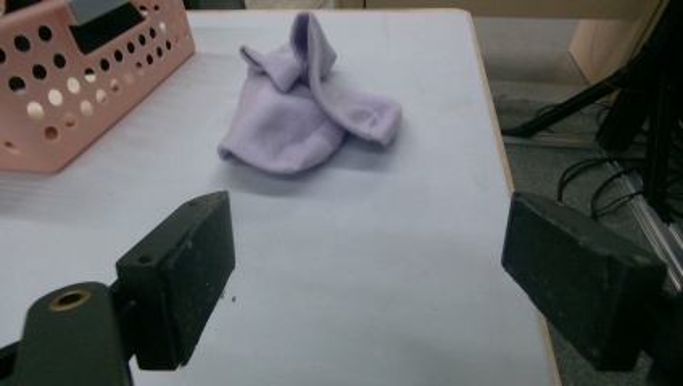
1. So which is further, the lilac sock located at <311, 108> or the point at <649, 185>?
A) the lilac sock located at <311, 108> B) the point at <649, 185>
B)
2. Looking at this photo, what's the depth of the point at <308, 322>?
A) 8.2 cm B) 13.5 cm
B)
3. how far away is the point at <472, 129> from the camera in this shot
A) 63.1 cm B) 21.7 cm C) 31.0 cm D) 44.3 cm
B)
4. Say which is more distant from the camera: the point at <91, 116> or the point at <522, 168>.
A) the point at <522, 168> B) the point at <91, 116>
A)
